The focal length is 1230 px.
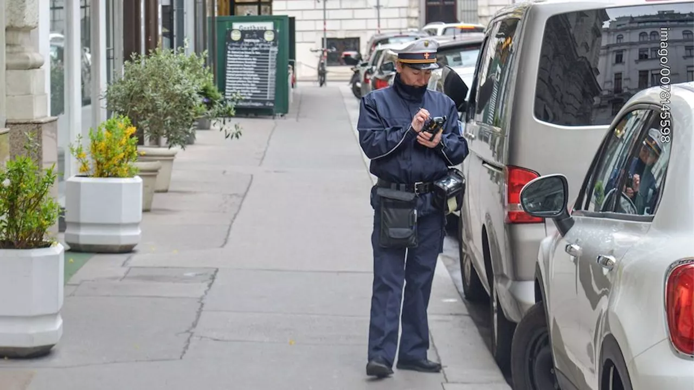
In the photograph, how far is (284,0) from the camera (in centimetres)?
5272

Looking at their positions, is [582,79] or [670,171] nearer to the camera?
[670,171]

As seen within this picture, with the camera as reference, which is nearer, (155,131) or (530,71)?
(530,71)

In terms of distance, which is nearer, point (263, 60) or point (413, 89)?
point (413, 89)

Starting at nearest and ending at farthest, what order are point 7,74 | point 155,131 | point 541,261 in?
1. point 541,261
2. point 7,74
3. point 155,131

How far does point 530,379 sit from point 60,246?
8.87ft

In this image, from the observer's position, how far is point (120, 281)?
9.06 m

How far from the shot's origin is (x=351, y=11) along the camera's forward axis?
52.8m

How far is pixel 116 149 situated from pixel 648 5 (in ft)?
17.0

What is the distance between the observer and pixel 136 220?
33.5 feet

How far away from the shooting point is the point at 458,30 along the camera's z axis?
130 feet

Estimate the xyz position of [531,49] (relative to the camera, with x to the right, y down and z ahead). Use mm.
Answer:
(962, -761, 6387)

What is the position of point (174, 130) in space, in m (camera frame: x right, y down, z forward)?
(-1.84, -0.69, 13.04)

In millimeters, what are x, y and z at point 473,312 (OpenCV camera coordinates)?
(881, 820, 8562)

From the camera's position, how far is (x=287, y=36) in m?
25.9

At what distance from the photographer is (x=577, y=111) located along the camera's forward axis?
6.25 metres

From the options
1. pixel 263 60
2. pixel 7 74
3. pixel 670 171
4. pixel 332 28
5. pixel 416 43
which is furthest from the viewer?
pixel 332 28

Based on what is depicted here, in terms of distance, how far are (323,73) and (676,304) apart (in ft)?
133

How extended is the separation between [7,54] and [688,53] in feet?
18.6

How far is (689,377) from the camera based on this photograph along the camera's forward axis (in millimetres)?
3461

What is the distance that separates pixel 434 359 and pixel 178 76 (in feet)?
21.8

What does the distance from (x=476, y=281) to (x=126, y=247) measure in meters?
3.16

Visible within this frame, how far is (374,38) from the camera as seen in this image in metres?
39.4
